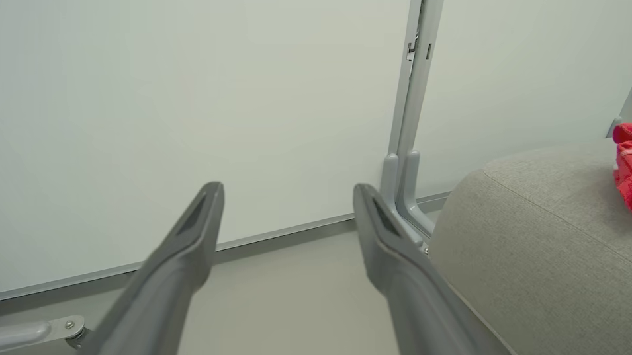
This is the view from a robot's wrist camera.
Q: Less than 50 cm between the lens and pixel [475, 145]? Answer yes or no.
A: no
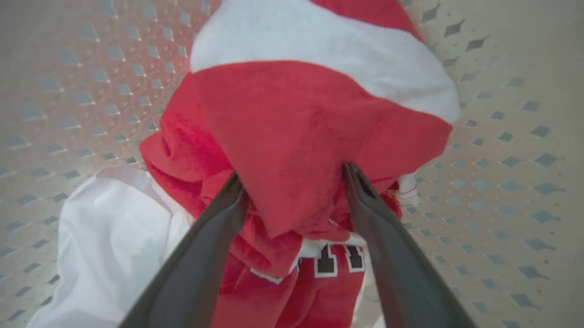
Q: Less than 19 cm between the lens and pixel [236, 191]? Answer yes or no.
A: yes
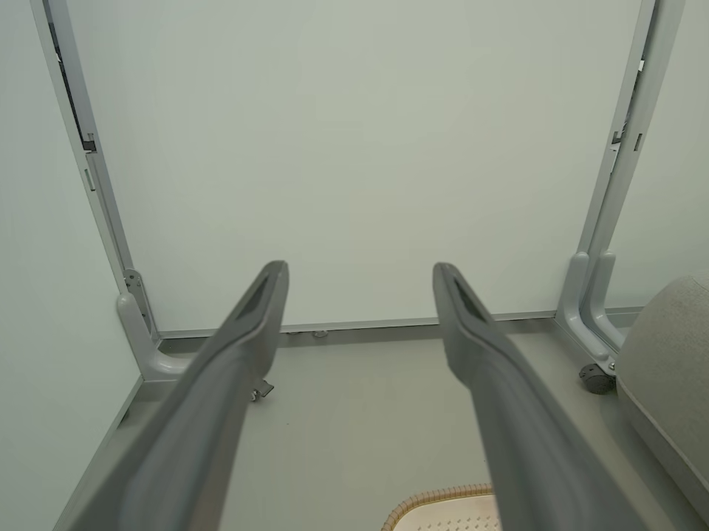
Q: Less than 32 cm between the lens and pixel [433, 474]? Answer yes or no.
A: no
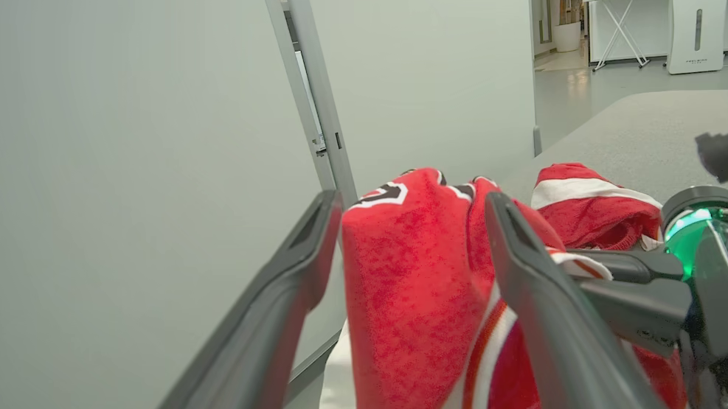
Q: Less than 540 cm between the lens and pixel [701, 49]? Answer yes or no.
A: yes
